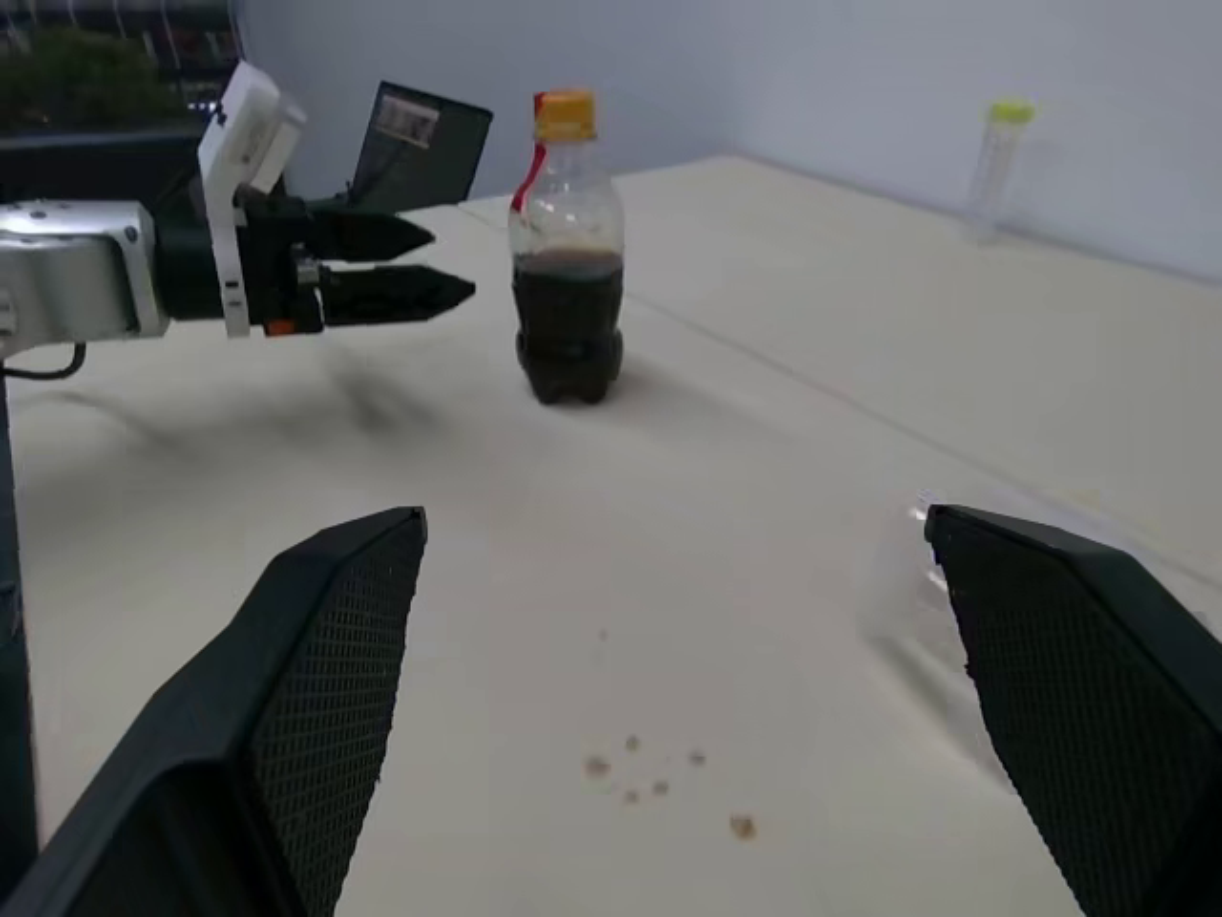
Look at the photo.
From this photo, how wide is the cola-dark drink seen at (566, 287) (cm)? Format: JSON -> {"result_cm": 4.9}
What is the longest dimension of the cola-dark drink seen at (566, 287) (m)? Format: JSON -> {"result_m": 0.077}
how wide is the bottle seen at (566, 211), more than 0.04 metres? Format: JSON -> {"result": true}
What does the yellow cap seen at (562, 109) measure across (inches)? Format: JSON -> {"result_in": 1.1}
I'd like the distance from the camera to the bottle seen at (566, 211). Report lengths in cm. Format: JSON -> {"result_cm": 37.2}
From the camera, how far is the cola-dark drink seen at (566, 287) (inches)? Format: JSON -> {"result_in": 15.0}
